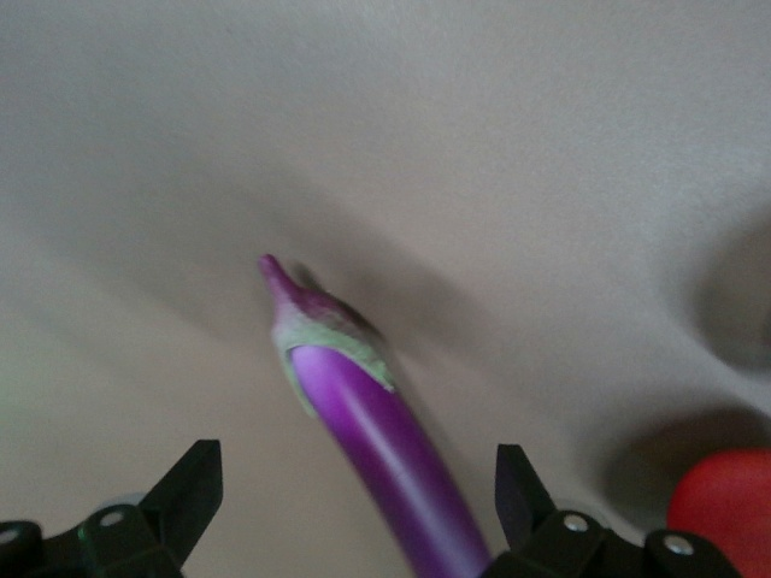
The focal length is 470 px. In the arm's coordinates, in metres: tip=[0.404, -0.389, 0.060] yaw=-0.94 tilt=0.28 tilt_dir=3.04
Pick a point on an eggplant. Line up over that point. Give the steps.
Eggplant: at (374, 432)
Where the gripper would land: (384, 406)
Offset right in the picture ≈ -0.003 m
Offset up in the picture ≈ -0.010 m
Picture right, in the arm's axes = (cos(yaw), sin(yaw)) = (cos(-0.94), sin(-0.94)) = (0.590, -0.808)
Picture up, in the arm's axes = (-sin(yaw), cos(yaw)) = (0.808, 0.590)
Move = offset right × picture right + offset up × picture up = -0.003 × (0.590, -0.808) + (-0.010) × (0.808, 0.590) = (-0.010, -0.003) m
Target = tip + move = (0.404, -0.389) + (-0.010, -0.003) = (0.394, -0.392) m
Distance to move = √((-0.010)² + (-0.003)²) = 0.010 m
Lined up before moving (within 0.02 m)? 0.010 < 0.02, so yes
